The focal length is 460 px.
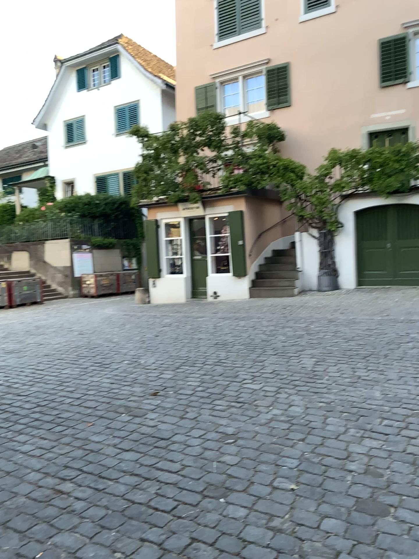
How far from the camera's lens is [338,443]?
3076 mm

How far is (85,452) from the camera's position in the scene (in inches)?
125

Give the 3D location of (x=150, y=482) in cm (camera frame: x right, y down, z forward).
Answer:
(-34, 122, 272)

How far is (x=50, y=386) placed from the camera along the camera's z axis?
4871 mm

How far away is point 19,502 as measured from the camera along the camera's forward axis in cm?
261

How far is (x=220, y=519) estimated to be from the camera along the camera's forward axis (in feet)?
7.64

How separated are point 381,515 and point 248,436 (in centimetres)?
113

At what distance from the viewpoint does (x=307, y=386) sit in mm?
4277

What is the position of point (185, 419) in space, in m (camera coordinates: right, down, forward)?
(-0.18, 1.16, 3.69)

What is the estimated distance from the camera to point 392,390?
3.99 metres

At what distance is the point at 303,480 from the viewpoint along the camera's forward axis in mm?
2635

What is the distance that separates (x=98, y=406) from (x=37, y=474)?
48.4 inches

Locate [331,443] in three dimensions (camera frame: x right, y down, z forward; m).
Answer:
(0.82, 1.13, 3.08)

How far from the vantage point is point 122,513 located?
8.00 ft
